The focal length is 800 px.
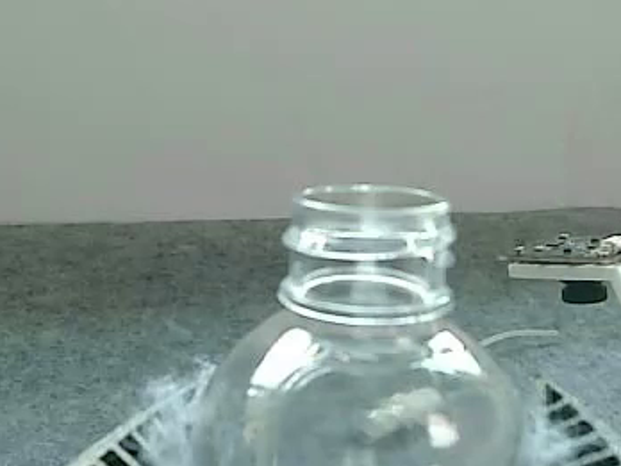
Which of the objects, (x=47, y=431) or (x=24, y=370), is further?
(x=24, y=370)

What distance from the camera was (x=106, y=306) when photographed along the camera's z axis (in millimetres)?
391

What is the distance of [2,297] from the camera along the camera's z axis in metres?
0.38

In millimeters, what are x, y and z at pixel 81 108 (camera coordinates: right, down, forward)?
(-124, -68, 434)

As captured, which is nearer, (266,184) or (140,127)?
(140,127)

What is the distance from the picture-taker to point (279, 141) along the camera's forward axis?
0.49 meters

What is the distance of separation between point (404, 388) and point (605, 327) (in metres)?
0.38

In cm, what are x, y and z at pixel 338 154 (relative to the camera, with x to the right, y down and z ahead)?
(1.7, -4.9, 50.7)

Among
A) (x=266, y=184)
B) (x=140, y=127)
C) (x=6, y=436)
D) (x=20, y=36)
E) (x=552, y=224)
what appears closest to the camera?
(x=6, y=436)

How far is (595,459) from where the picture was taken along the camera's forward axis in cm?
10.5

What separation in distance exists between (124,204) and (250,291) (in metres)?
0.10

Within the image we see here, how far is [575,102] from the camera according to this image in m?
0.55

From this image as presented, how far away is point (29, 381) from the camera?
1.086 ft

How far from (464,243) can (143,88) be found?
0.726 feet

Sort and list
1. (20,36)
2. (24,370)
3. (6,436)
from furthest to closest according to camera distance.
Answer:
(20,36) → (24,370) → (6,436)

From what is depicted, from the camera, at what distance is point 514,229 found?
0.55 metres

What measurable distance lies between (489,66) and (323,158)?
0.384ft

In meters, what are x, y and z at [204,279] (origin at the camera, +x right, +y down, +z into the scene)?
(-0.057, 0.025, 0.429)

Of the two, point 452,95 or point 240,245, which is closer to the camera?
point 240,245

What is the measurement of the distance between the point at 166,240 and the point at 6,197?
3.63 inches

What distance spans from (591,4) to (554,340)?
0.22 m

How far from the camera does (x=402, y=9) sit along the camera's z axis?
47.6 cm

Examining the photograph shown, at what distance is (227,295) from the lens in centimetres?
41.8
